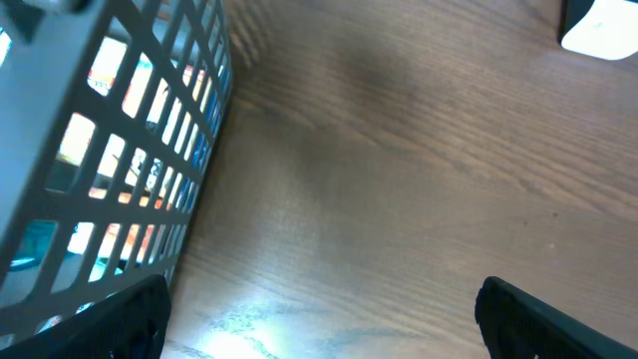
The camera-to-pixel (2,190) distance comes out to 8.7 cm.
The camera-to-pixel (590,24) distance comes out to 35.6 cm.
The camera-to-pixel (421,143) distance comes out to 36.4 cm.
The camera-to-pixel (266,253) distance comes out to 33.2 cm.
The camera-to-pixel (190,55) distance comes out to 18.7 cm.
